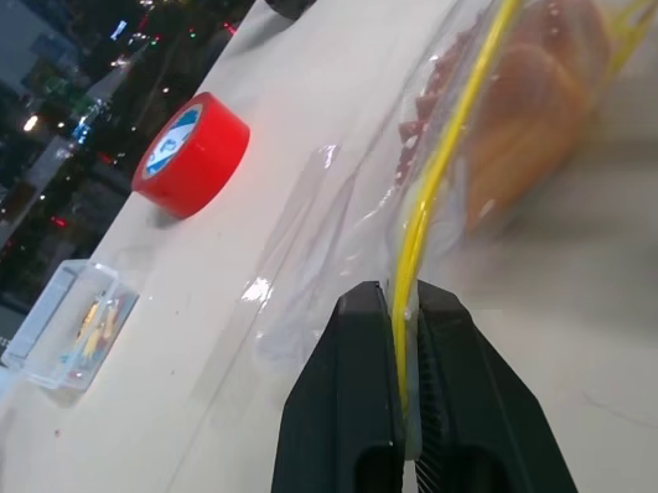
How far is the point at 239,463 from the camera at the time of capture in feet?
0.706

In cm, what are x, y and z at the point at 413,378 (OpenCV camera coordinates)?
(1.3, 2.0, 7.5)

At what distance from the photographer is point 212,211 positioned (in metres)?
0.402

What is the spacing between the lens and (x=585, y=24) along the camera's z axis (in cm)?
15.8

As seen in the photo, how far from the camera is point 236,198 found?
38.4 cm

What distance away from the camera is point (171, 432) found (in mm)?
265

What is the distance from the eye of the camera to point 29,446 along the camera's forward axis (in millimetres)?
395

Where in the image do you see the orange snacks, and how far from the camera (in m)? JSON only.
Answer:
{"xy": [535, 91], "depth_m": 0.159}

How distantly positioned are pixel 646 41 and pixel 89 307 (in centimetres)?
44.4

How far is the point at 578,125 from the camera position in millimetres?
170

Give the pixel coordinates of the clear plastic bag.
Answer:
(356, 227)

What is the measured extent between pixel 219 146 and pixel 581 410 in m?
0.344

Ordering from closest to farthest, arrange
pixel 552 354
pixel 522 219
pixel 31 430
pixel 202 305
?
1. pixel 552 354
2. pixel 522 219
3. pixel 202 305
4. pixel 31 430

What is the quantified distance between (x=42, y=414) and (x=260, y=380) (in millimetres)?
281

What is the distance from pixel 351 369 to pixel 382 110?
0.249 metres

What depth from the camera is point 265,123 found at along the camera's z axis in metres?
0.425

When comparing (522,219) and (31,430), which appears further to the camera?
(31,430)

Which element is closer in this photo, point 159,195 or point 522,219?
point 522,219

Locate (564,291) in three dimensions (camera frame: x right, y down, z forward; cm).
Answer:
(7.4, 1.4, 15.1)
